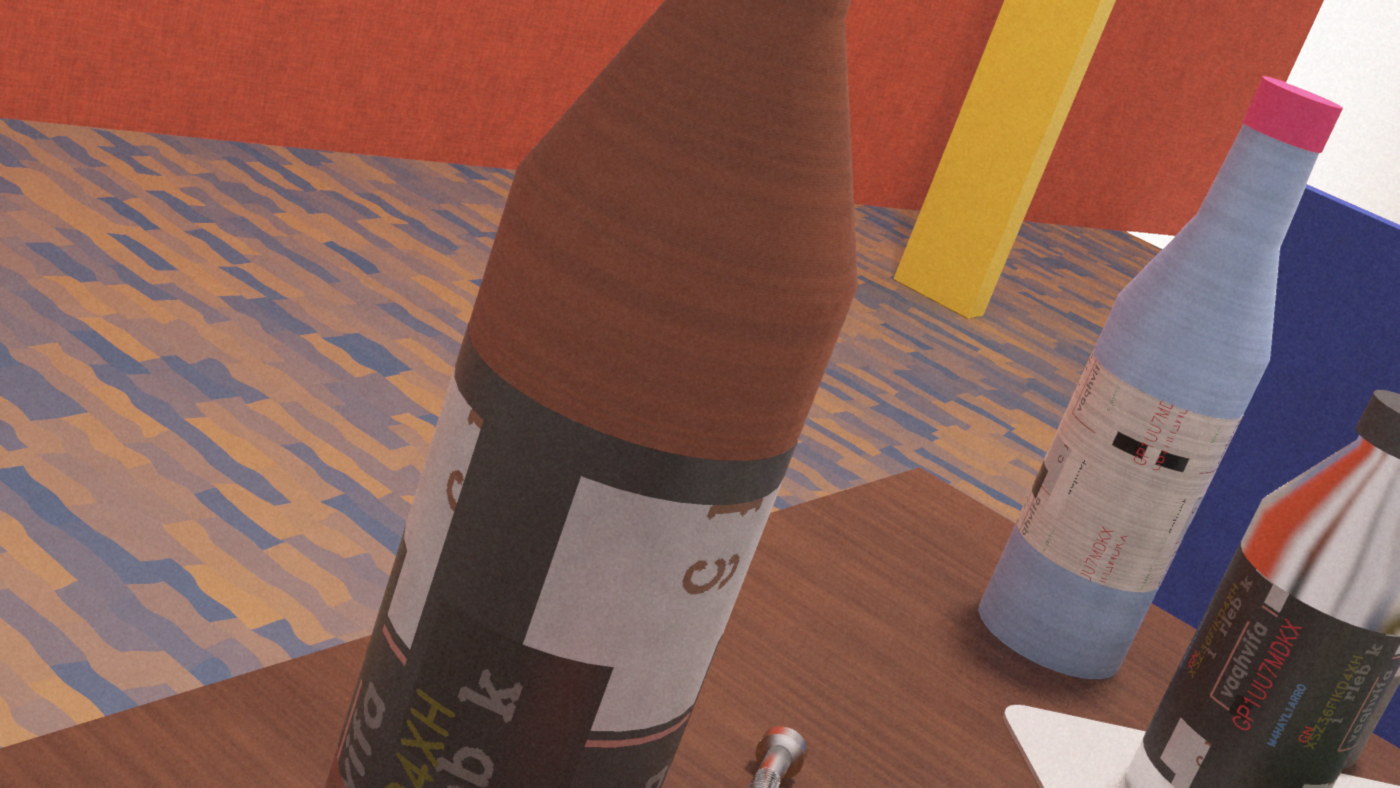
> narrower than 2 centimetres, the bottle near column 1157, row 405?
No
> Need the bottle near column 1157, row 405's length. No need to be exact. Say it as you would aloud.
Twenty-three centimetres
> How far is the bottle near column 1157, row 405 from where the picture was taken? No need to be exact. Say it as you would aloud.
Sixty-four centimetres
